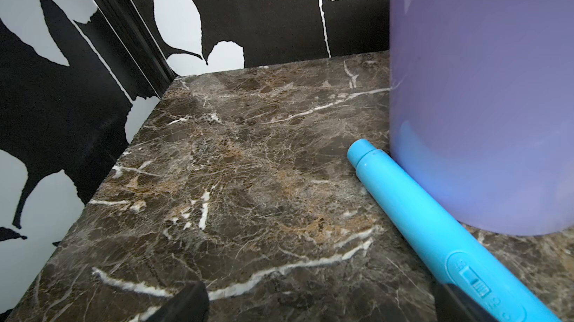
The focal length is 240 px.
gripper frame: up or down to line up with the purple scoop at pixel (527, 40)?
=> Up.
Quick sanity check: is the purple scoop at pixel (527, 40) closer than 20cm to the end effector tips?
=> Yes.
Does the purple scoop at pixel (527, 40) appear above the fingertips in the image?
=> Yes.
